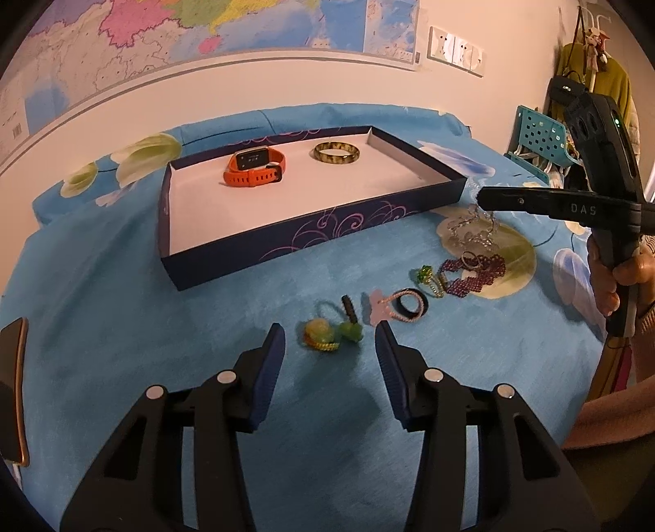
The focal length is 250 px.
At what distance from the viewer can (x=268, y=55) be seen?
29.4 cm

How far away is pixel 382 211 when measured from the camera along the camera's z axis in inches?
8.02

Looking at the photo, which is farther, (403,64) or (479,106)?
(479,106)

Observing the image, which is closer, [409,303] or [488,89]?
[409,303]

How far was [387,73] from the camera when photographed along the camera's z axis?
15.70 inches

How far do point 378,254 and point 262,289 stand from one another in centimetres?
8.9

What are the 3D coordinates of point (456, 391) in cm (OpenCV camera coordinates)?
(3.9, 3.9, 6.3)

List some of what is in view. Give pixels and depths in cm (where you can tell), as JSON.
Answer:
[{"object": "dark blue tray", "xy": [360, 223], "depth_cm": 20.0}, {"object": "tortoiseshell bangle", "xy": [336, 153]}, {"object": "clear crystal chain", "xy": [470, 229]}, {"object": "orange watch", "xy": [256, 165]}, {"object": "teal chair", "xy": [536, 139]}, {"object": "purple bead bracelet", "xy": [477, 267]}]

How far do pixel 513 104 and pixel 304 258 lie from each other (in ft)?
3.359

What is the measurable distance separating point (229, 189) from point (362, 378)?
222mm

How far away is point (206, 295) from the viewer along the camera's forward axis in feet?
0.502

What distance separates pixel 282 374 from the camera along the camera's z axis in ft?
0.401

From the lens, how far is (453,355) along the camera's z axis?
0.133 m

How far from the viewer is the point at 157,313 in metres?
0.138

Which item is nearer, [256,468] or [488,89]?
[256,468]

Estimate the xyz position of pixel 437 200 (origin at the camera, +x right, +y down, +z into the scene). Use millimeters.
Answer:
(111, -65, 235)

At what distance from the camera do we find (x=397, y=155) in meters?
0.320

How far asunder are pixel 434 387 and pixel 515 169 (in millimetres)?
531
